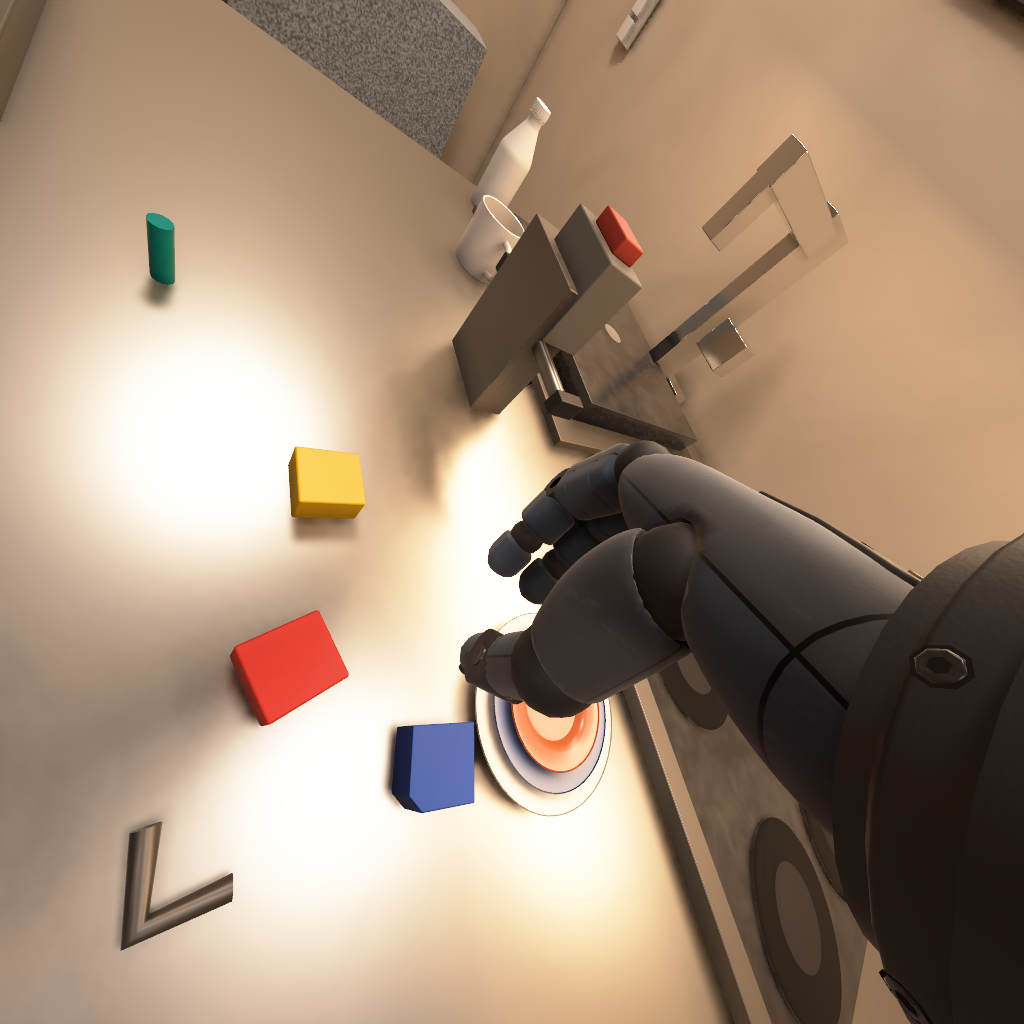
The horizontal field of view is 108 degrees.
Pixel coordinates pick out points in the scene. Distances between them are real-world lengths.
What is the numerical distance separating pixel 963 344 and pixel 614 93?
1310mm

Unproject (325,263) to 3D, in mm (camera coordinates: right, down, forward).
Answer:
(-223, -298, 447)

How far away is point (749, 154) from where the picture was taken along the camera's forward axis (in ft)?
3.013

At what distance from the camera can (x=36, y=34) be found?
34.6cm

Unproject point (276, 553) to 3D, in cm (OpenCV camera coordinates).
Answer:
(-17.7, 3.1, 28.1)

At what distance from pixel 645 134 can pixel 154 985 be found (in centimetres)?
177.2

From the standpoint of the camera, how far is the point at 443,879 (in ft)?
0.843

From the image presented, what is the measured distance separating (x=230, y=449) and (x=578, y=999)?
1.609 feet

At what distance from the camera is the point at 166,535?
0.246m

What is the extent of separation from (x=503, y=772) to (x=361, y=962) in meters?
0.127

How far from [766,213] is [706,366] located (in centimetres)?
35.3

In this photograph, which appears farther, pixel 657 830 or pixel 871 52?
pixel 871 52

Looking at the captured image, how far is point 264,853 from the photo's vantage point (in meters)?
0.212

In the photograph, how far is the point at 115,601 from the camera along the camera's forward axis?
0.718 ft

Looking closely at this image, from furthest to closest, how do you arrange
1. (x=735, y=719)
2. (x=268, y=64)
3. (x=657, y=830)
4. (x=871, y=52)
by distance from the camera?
1. (x=871, y=52)
2. (x=268, y=64)
3. (x=657, y=830)
4. (x=735, y=719)

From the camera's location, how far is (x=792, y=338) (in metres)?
0.841

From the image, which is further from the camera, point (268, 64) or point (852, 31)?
point (852, 31)

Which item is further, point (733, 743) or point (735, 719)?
point (733, 743)

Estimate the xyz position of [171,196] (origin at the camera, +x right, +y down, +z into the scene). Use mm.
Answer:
(-327, -303, 358)

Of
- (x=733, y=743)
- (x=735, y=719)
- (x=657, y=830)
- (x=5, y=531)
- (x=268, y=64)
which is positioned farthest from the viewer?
(x=268, y=64)

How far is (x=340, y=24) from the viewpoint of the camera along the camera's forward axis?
1.187m

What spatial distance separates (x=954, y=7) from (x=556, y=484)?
1.299 meters

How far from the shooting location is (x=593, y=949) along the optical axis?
0.973 ft
